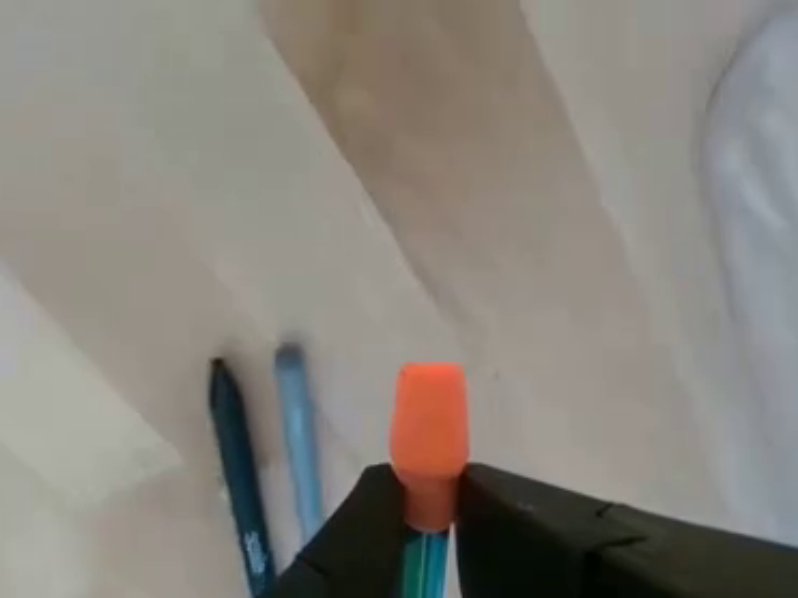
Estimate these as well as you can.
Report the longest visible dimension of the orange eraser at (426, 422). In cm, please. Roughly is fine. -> 2 centimeters
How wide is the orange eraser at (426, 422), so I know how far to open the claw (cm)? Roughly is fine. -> 1 centimeter
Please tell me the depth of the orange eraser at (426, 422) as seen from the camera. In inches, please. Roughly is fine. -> 4 inches
